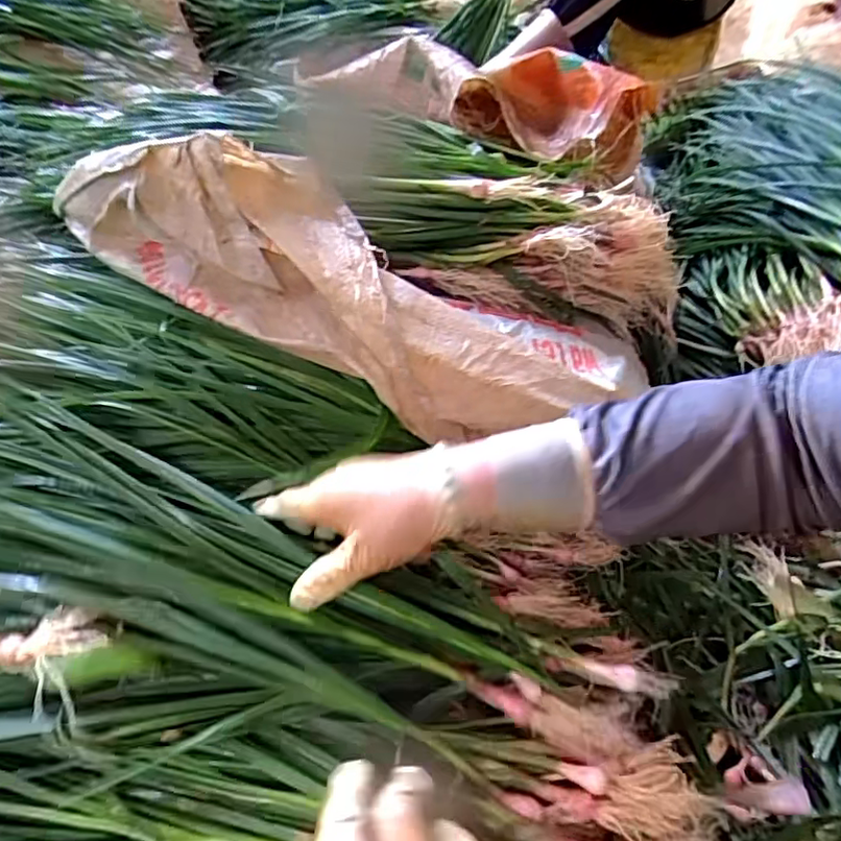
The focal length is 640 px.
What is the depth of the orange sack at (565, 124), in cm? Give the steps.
Edges: (472, 79), (642, 139)
Actual size ~ 20.8 cm
Apparent size = sqrt((642 - 472)**2 + (139 - 79)**2) = 180 px
Distance from the camera = focal length * actual size / apparent size = 640 * 20.8 / 180 = 74.0 cm
